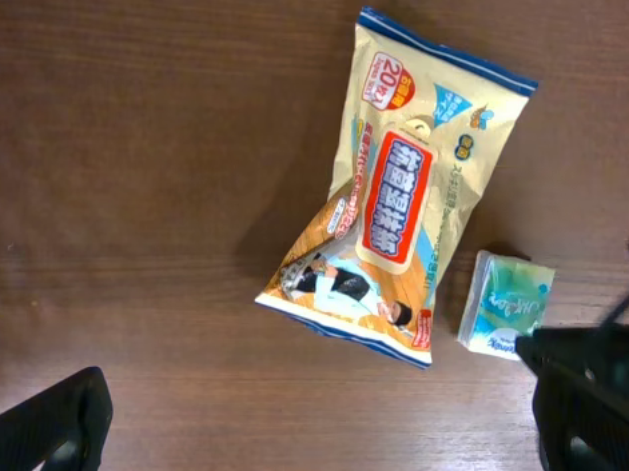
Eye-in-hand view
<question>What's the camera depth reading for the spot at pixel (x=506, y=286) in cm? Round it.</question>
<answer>31 centimeters</answer>
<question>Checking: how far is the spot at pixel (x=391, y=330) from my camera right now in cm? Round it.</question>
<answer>30 centimeters</answer>
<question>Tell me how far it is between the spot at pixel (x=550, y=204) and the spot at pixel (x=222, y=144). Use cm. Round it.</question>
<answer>26 centimeters</answer>
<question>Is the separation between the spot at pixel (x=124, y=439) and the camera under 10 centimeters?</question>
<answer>nope</answer>
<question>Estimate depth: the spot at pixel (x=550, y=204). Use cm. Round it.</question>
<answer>34 centimeters</answer>
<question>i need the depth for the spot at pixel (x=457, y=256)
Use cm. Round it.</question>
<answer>34 centimeters</answer>
